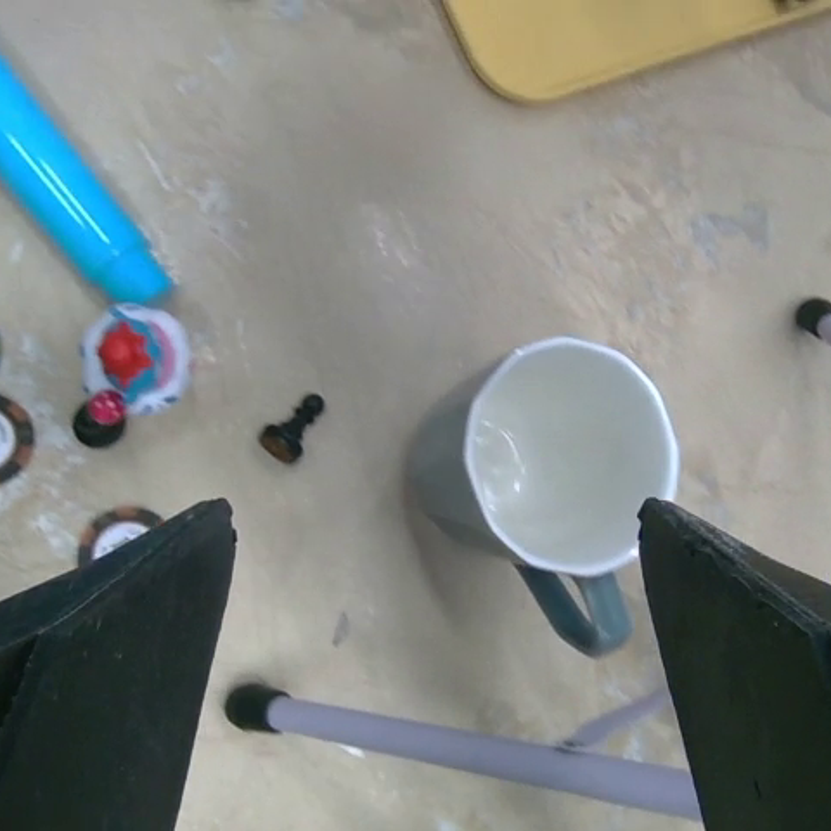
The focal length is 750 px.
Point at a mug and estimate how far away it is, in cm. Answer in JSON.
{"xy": [542, 457], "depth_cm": 31.9}
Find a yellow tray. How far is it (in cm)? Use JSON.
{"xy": [547, 47], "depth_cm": 40.2}
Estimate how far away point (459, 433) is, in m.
0.259
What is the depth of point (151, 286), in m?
0.309
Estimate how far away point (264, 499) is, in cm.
33.9
